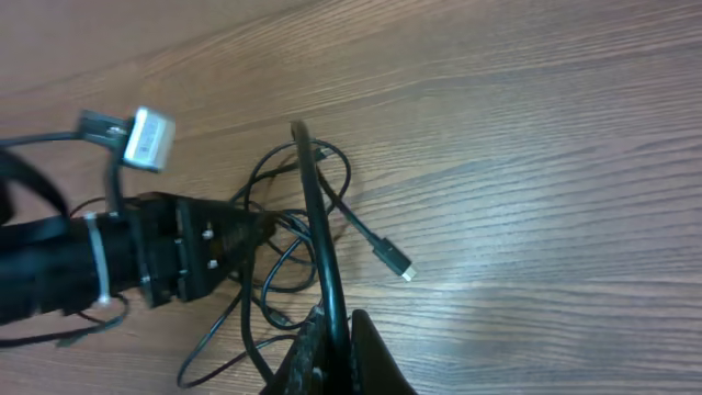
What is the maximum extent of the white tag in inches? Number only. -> 1.6
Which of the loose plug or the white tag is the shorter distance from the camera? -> white tag
